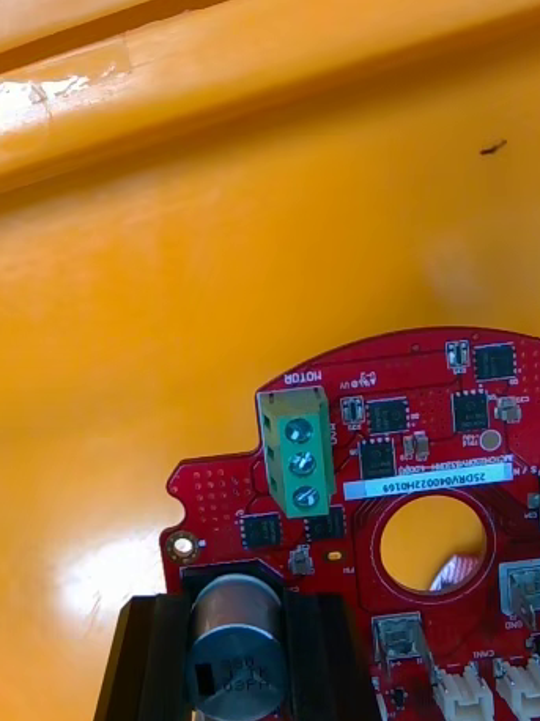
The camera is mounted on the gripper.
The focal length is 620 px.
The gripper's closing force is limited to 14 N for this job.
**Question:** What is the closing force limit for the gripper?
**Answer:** The closing force limit is 14 N.

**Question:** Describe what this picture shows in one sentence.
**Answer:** A red circuit board with a green screw terminal and a silver cylindrical component sits in front of a gripper on a glossy yellow-orange surface.

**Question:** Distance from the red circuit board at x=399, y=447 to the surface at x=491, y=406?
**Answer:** 0.7 in

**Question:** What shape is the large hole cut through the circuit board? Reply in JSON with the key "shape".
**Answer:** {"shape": "circle"}

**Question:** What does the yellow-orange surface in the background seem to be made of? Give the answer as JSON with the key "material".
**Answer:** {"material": "plastic"}

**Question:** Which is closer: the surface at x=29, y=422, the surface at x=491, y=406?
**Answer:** The surface at x=491, y=406

